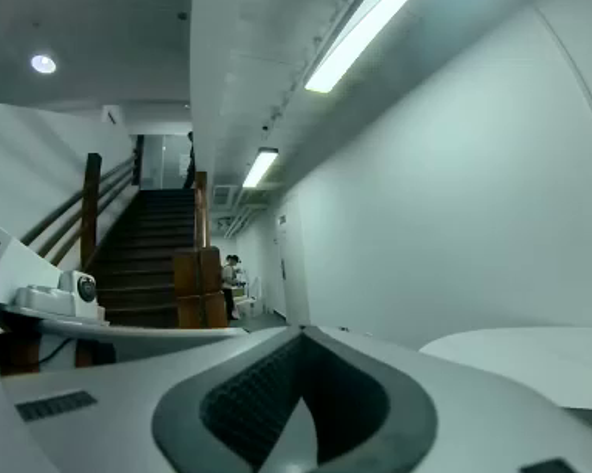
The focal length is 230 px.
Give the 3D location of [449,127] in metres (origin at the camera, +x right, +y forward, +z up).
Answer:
(0.827, 1.034, 0.583)

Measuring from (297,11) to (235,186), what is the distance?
2554 mm

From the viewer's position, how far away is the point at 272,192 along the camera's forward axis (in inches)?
153.82

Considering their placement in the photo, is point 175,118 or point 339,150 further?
point 175,118

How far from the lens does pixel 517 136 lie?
71.9cm

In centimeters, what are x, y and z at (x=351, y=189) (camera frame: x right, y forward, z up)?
(47.7, 193.8, 40.4)

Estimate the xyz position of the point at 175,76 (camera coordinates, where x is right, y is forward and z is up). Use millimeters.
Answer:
(-2409, 3715, 3063)

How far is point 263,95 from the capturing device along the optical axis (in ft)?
5.645

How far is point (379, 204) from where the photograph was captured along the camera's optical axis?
1634 millimetres

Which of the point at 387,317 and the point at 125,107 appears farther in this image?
the point at 125,107

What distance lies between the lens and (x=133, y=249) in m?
2.411

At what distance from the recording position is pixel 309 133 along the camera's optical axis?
8.030 ft

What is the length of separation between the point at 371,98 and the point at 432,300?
150.3 centimetres

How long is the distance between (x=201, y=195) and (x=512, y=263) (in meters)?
2.727

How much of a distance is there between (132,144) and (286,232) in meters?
3.651

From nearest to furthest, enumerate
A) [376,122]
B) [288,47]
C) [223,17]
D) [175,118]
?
[223,17], [288,47], [376,122], [175,118]

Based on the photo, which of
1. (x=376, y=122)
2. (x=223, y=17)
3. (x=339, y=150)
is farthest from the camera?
(x=339, y=150)

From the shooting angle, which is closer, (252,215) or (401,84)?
(401,84)

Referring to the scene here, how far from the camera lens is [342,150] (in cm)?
199.5

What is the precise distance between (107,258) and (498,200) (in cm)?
327.9

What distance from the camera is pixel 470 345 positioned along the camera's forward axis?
2.556 ft

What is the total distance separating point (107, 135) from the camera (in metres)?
2.973

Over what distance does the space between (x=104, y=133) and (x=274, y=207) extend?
3015mm
